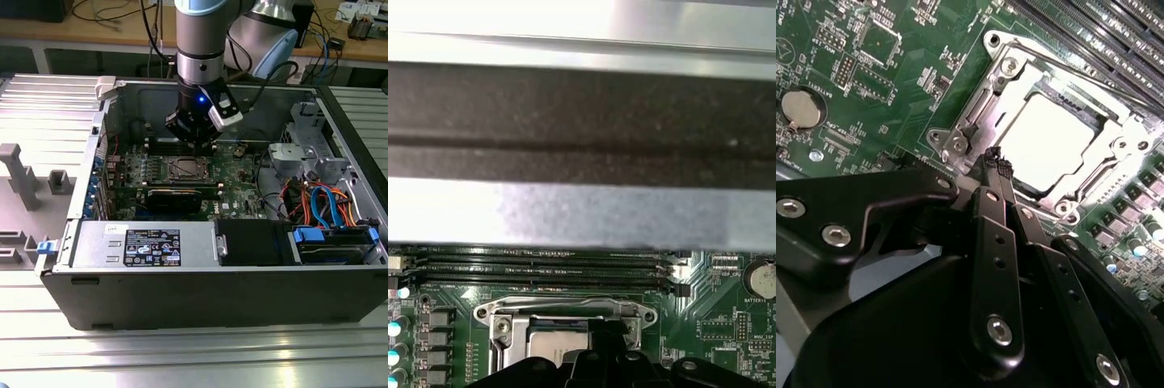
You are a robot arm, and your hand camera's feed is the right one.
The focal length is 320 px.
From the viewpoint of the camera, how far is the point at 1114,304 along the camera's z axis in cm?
9.6

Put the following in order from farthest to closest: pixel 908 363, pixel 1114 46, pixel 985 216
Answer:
pixel 1114 46
pixel 985 216
pixel 908 363

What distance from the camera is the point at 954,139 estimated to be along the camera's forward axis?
0.544 ft

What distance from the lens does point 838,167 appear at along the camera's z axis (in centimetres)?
18.4

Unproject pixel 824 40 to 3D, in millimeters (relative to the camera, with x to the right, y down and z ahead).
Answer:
(-70, -73, 150)

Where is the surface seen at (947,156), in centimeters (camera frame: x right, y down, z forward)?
(-1.2, -2.0, 17.3)

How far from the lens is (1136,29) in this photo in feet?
0.46

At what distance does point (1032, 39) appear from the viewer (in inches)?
5.72

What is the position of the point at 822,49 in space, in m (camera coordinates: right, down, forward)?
(-0.071, -0.070, 0.152)

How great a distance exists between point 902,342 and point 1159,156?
16.6 cm

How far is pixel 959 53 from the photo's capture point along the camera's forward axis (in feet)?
0.49

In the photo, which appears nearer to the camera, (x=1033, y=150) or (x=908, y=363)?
(x=908, y=363)

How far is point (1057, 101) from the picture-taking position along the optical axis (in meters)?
0.15

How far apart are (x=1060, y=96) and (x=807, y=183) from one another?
0.400ft

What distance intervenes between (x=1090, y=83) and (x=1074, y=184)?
0.172 feet

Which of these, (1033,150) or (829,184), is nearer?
(829,184)

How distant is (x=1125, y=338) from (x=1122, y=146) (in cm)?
10.4

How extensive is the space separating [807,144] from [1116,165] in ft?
0.56

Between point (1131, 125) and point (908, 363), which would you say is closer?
point (908, 363)

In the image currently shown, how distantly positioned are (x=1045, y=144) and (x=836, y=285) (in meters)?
0.12

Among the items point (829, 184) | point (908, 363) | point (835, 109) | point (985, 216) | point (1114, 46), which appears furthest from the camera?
point (835, 109)

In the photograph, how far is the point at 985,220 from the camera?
0.10 m

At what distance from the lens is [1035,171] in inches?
6.70
